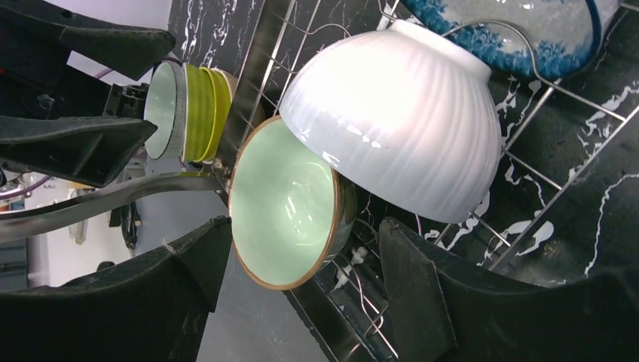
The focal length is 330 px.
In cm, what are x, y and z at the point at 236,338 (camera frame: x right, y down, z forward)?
(-12.5, 23.2, 48.9)

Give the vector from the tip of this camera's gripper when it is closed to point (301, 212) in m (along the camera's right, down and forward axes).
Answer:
(-0.007, 0.004, 0.108)

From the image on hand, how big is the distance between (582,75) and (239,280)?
0.450 meters

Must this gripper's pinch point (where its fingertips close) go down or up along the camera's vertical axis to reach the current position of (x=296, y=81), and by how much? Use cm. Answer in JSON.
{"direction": "up", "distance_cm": 6.6}

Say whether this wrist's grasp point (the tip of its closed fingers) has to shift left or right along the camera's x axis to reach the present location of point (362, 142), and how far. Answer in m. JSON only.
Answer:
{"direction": "right", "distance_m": 0.025}

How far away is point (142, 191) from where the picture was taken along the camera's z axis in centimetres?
29.5

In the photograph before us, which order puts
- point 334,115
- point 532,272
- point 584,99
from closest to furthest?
point 334,115
point 584,99
point 532,272

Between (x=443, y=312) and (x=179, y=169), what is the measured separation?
0.631 m

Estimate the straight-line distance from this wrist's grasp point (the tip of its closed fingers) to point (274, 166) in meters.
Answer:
0.119

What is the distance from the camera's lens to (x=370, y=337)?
30.5 centimetres

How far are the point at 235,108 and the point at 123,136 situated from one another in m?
0.149

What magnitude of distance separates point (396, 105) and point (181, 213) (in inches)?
23.97

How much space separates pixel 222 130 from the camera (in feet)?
1.201

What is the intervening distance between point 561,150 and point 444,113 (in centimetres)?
12.0

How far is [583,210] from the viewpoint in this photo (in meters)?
0.190

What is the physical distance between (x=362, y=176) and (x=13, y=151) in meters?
0.232

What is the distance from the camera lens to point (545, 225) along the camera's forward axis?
204 millimetres

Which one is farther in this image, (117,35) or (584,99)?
(117,35)

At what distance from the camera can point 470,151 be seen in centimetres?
13.3

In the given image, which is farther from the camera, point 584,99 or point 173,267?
point 584,99

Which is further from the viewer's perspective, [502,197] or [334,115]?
[502,197]

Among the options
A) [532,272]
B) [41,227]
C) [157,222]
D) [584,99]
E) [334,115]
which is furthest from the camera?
[157,222]

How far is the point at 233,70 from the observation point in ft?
1.604

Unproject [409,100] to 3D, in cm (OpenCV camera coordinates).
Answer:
(3.5, -3.3, 12.8)

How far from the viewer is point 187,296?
0.323 feet

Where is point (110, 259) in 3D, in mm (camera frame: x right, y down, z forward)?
(-1560, 555, 2408)

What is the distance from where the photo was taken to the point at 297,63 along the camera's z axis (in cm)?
36.6
